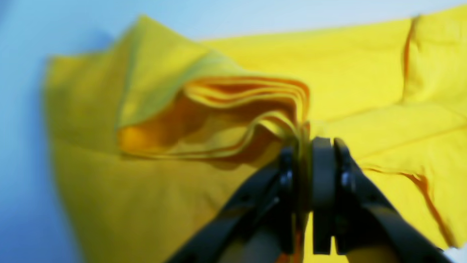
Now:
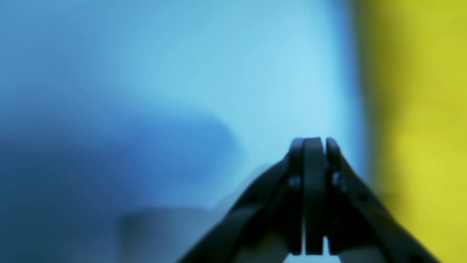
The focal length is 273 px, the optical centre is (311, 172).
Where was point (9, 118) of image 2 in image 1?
out of view
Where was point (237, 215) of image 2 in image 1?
on the gripper
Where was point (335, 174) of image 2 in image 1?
on the gripper
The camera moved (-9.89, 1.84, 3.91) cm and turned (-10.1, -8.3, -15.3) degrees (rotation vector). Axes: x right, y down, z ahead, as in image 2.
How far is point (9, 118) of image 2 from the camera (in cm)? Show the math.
Match in image 1: out of view, so can't triangulate
Depth ~ 14.0 cm
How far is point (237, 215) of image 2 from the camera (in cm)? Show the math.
Match in image 1: it moves with the camera, so can't triangulate
Depth ~ 7.6 cm
